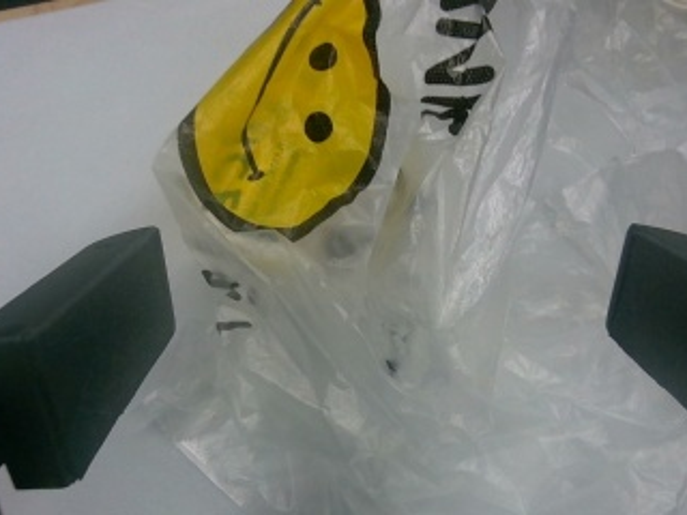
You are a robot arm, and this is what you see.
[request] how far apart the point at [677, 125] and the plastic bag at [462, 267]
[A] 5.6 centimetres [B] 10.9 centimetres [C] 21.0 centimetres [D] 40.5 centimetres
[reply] [C]
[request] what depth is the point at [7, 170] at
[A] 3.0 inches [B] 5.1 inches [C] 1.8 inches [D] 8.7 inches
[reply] [D]
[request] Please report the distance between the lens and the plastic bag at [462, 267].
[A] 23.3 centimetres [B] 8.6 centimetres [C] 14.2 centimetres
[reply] [C]
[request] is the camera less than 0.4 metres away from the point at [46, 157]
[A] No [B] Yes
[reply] [B]
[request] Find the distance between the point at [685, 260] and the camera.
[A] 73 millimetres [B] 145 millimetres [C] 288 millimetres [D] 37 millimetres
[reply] [A]
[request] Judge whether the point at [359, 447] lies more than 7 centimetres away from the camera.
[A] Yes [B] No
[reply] [A]
